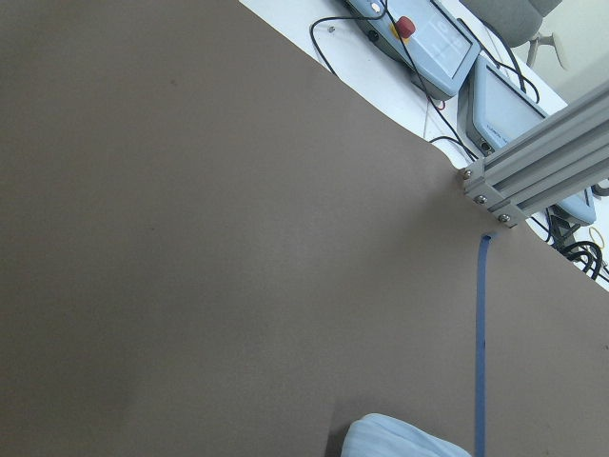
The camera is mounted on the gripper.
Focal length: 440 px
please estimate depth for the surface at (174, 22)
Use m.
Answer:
0.297 m, roughly.
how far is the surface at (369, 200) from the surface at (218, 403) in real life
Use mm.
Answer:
I'd say 184 mm.
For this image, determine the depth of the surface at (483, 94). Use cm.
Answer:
Close to 72.3 cm.
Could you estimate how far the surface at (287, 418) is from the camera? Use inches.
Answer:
Somewhere near 8.8 in.
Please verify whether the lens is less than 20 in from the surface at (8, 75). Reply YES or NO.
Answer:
YES.
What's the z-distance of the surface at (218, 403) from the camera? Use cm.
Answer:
It's 20.7 cm away.
